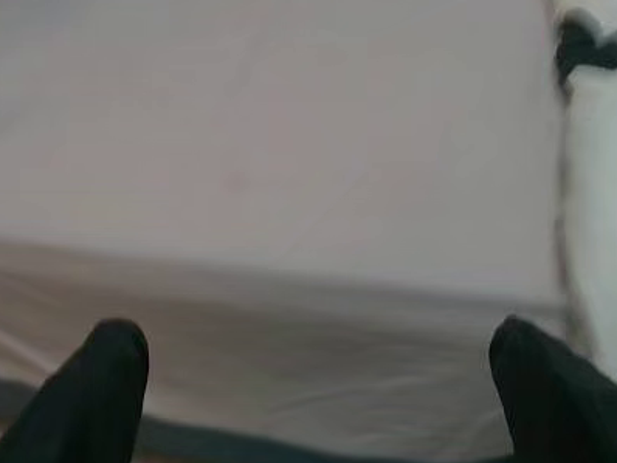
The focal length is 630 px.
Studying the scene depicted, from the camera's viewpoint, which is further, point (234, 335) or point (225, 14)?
point (225, 14)

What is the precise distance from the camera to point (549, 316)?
50.9 centimetres

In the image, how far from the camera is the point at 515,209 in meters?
0.566

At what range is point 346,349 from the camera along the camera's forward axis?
56.2 cm

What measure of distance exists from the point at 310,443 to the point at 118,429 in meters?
0.608

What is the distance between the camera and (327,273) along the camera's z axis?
535 mm

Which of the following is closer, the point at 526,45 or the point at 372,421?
the point at 372,421

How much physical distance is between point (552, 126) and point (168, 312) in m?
0.423

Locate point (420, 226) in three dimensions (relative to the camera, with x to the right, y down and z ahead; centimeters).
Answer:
(9.8, -0.4, 56.0)

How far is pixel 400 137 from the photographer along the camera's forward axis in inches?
25.49

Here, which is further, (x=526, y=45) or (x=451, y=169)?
(x=526, y=45)

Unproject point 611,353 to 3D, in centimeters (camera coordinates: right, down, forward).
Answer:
(21.4, 8.7, 45.4)

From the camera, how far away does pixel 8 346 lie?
0.696 metres

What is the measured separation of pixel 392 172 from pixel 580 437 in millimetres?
540

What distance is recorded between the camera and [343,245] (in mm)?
550

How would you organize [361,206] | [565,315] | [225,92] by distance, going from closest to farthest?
[565,315] < [361,206] < [225,92]

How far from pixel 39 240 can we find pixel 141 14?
436 millimetres

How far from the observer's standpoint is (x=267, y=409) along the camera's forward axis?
0.642 metres

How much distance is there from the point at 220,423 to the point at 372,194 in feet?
1.003

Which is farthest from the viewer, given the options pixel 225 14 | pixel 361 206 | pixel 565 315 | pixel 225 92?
pixel 225 14

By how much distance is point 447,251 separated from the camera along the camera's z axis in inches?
21.21

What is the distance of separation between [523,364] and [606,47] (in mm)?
667

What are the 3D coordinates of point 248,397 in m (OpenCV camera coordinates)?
(-0.062, 0.170, 0.639)
